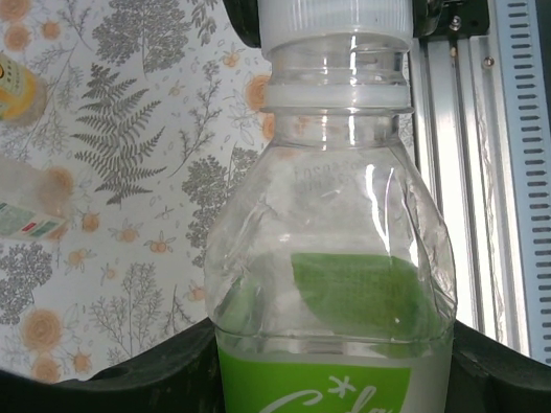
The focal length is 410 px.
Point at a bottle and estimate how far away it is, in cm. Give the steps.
Location: (22, 88)
Edges: (23, 66), (23, 125)
Span in pixels = 125 - 66 = 59 px
Real span ≈ 5.9 cm
Distance = focal length · real span / span in pixels = 410 · 5.9 / 59 = 41.0 cm
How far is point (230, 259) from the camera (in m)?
0.087
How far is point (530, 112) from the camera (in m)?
0.401
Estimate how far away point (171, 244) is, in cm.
40.7
